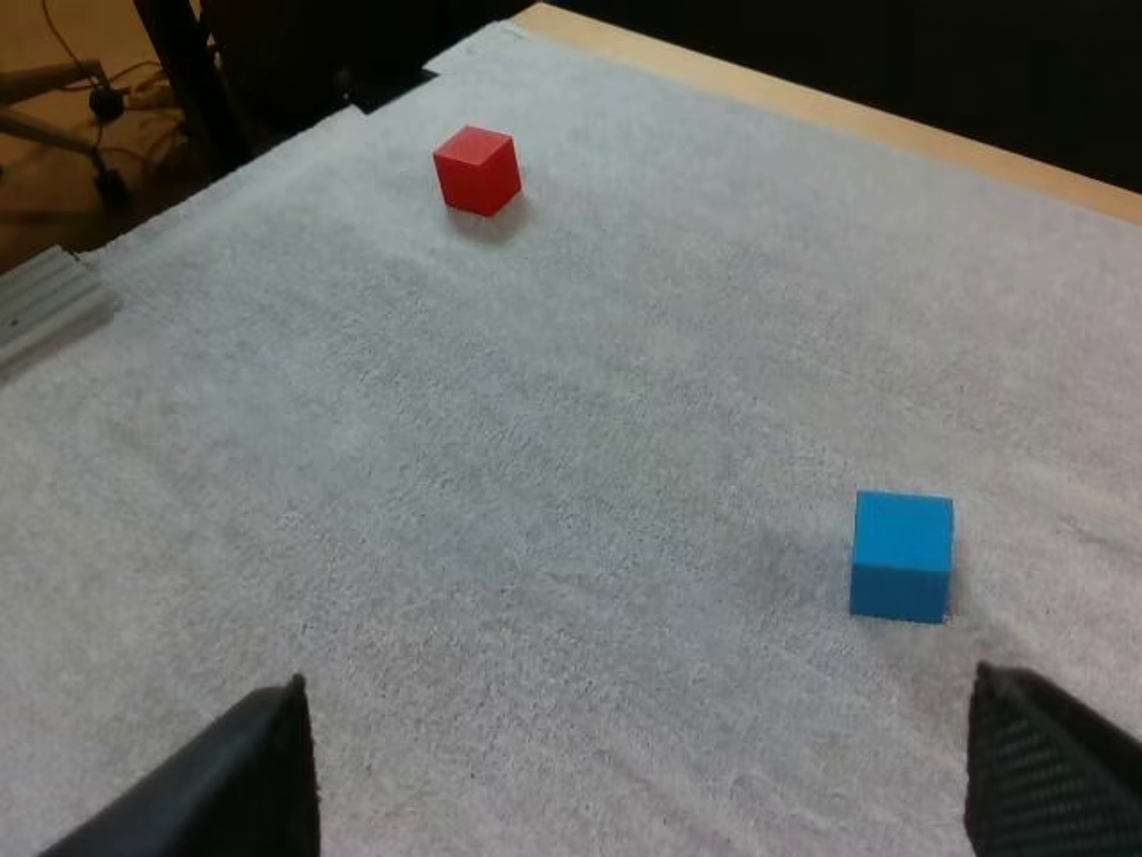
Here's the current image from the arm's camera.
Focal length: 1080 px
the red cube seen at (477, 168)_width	5.2 centimetres.
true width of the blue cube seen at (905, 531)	3.9 centimetres.
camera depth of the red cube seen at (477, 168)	70.1 centimetres.
